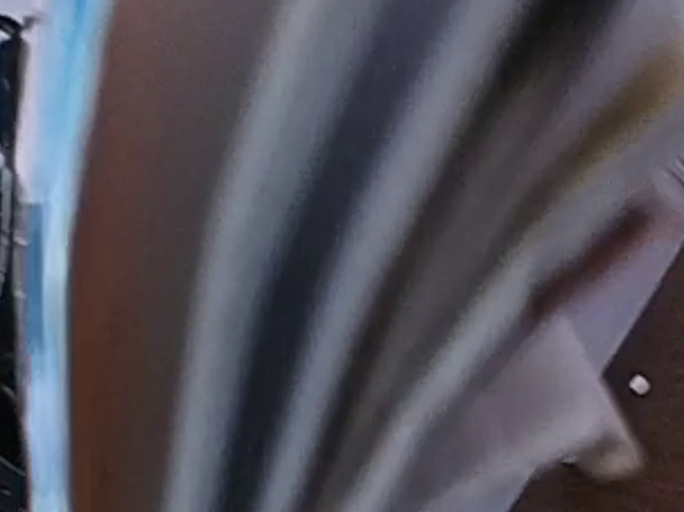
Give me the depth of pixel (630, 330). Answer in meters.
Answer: 0.811
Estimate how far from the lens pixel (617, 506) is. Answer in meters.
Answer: 0.601
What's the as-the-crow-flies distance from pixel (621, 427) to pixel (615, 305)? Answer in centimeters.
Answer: 23.3
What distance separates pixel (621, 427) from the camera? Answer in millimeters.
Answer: 687
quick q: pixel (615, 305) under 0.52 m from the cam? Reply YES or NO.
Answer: NO
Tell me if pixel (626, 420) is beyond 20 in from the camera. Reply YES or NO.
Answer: YES
